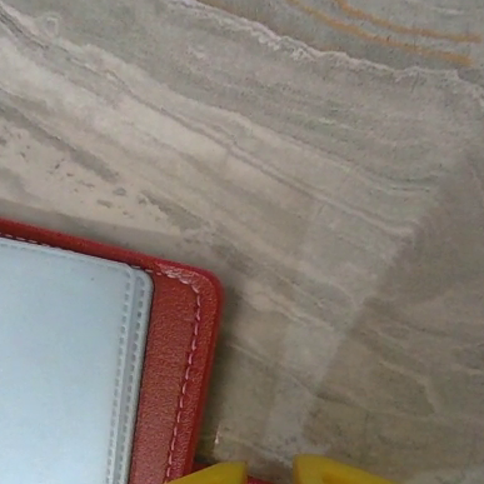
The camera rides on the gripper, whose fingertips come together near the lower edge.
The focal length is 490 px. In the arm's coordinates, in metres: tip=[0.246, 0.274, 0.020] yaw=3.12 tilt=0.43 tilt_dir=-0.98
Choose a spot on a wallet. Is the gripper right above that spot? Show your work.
Wallet: at (39, 359)
Where the gripper would land: (276, 469)
Offset right in the picture ≈ -0.052 m
Offset up in the picture ≈ 0.022 m
Picture right, in the arm's axes = (cos(yaw), sin(yaw)) = (cos(3.12), sin(3.12)) = (-1.000, 0.022)
Picture up, in the arm's axes = (-sin(yaw), cos(yaw)) = (-0.022, -1.000)
Move = offset right × picture right + offset up × picture up = -0.052 × (-1.000, 0.022) + 0.022 × (-0.022, -1.000) = (0.052, -0.023) m
Goal = tip + move = (0.246, 0.274) + (0.052, -0.023) = (0.298, 0.251) m
Distance to move = √(0.052² + (-0.023)²) = 0.057 m
Lined up (within 0.02 m)? 0.057 ≥ 0.02, so no
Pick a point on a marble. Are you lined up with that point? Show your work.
Marble: at (414, 183)
Where the gripper would land: (276, 469)
Offset right in the picture ≈ 0.026 m
Offset up in the picture ≈ 0.056 m
Picture right, in the arm's axes = (cos(yaw), sin(yaw)) = (cos(3.12), sin(3.12)) = (-1.000, 0.022)
Picture up, in the arm's axes = (-sin(yaw), cos(yaw)) = (-0.022, -1.000)
Move = offset right × picture right + offset up × picture up = 0.026 × (-1.000, 0.022) + 0.056 × (-0.022, -1.000) = (-0.027, -0.055) m
Goal = tip + move = (0.246, 0.274) + (-0.027, -0.055) = (0.219, 0.219) m
Distance to move = √((-0.027)² + (-0.055)²) = 0.061 m
Lined up (within 0.02 m)? 0.061 ≥ 0.02, so no
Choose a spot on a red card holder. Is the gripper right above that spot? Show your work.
Red card holder: at (185, 302)
Where the gripper would land: (276, 469)
Offset right in the picture ≈ -0.017 m
Offset up in the picture ≈ 0.035 m
Picture right, in the arm's axes = (cos(yaw), sin(yaw)) = (cos(3.12), sin(3.12)) = (-1.000, 0.022)
Picture up, in the arm's axes = (-sin(yaw), cos(yaw)) = (-0.022, -1.000)
Move = offset right × picture right + offset up × picture up = -0.017 × (-1.000, 0.022) + 0.035 × (-0.022, -1.000) = (0.016, -0.035) m
Goal = tip + move = (0.246, 0.274) + (0.016, -0.035) = (0.262, 0.239) m
Distance to move = √(0.016² + (-0.035)²) = 0.038 m
Lined up (within 0.02 m)? 0.038 ≥ 0.02, so no
